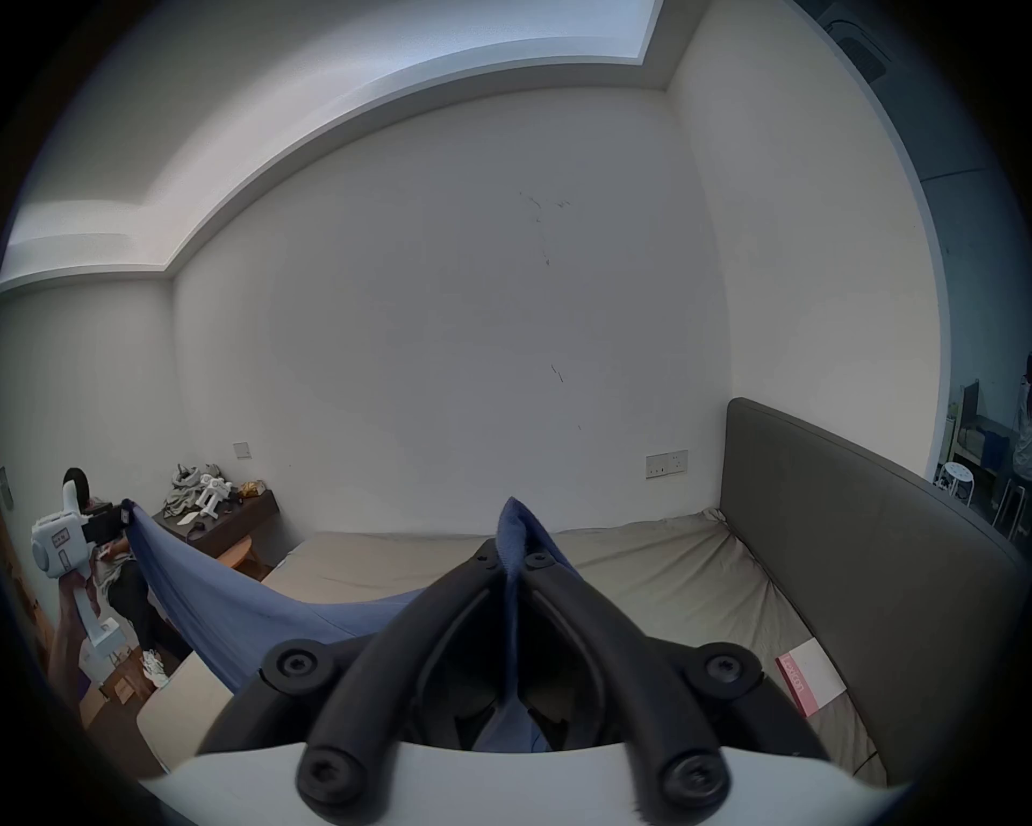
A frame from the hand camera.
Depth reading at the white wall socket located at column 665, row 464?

42.6 inches

